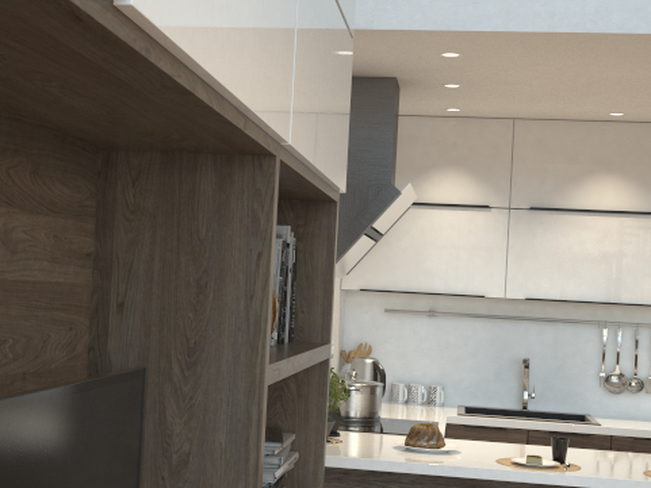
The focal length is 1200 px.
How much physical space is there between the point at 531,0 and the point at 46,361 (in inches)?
115

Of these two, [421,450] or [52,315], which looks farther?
[421,450]

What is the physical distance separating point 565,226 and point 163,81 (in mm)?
5191

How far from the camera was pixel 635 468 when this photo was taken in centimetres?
451

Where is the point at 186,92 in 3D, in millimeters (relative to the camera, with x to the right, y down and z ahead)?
(-163, -177, 1401)

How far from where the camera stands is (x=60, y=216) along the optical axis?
1.89 metres

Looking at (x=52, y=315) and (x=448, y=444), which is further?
(x=448, y=444)

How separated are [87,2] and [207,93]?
48 centimetres

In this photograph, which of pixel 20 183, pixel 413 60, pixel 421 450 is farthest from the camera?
pixel 413 60

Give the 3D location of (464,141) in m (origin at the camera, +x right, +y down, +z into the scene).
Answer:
(0.73, -0.54, 6.40)

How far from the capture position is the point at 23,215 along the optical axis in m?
1.73

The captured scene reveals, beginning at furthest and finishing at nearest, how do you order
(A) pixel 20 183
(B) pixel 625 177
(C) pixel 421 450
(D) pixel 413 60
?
(B) pixel 625 177 > (D) pixel 413 60 > (C) pixel 421 450 > (A) pixel 20 183

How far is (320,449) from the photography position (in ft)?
9.87

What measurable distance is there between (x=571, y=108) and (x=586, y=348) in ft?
4.55

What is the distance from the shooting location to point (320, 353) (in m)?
2.81

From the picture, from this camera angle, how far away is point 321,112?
2.47 meters

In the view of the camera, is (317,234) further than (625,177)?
No

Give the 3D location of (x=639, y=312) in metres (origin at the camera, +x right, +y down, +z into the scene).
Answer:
(1.68, 0.37, 6.57)

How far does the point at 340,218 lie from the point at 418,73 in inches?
27.9

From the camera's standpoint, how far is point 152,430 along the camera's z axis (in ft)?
6.70

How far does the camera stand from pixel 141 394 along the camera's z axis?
1911 millimetres

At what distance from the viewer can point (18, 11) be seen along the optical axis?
1.01 m

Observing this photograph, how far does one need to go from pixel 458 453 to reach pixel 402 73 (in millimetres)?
1667
